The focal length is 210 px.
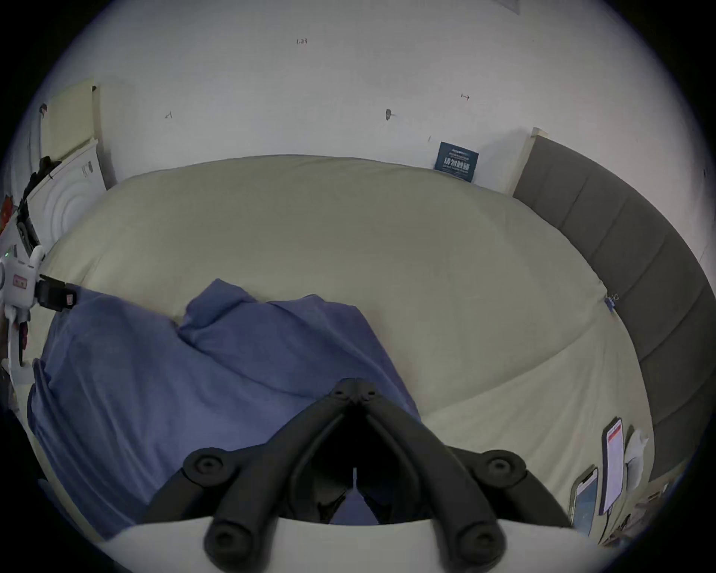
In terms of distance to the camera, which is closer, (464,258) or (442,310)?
(442,310)

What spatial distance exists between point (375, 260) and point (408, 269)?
0.04m

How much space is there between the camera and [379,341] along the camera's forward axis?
0.562 ft

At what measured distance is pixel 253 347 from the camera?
0.494 ft

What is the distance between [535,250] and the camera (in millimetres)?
321

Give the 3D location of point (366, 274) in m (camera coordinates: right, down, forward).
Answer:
(0.008, -0.014, 0.227)

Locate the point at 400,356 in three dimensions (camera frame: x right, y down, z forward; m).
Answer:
(0.035, 0.056, 0.164)

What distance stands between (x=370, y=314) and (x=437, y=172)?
68.5cm

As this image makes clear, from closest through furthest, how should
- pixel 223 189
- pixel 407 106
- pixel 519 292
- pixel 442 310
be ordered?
pixel 442 310 < pixel 519 292 < pixel 223 189 < pixel 407 106

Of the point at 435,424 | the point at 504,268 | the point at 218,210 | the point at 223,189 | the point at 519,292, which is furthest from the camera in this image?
the point at 223,189

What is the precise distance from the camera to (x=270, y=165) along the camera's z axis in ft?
1.66

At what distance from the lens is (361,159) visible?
627 millimetres

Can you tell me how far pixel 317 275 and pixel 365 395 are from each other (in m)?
0.15

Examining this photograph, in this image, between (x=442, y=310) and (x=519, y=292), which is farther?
(x=519, y=292)

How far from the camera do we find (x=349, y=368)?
0.486 ft

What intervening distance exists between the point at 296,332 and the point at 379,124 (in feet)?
2.55

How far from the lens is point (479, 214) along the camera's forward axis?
0.40 meters

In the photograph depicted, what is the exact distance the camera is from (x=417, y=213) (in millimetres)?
350

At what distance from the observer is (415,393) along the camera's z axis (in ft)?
0.47

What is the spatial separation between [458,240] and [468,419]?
10.13 inches

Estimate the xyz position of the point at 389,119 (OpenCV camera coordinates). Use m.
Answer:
(0.110, -0.597, 0.600)

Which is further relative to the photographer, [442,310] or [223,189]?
[223,189]

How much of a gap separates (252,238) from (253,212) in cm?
8.2
